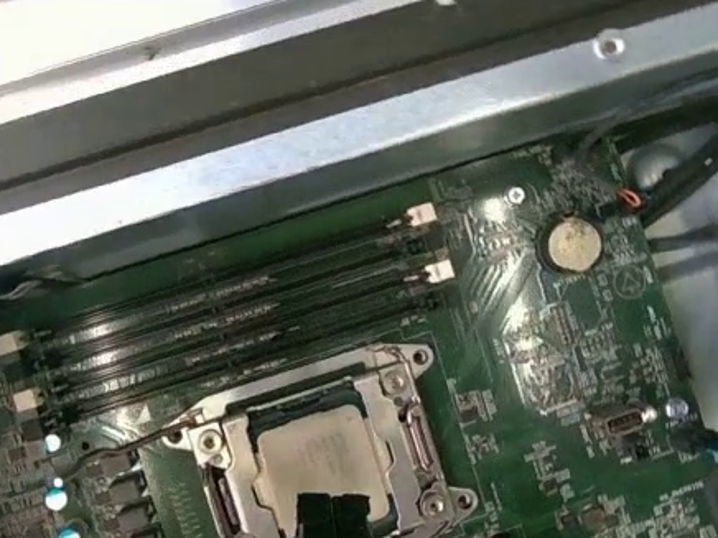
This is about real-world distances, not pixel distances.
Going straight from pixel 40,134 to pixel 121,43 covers 19.4 cm.
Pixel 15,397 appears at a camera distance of 20.5 cm.
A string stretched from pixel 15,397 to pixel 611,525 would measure 21.9 cm.
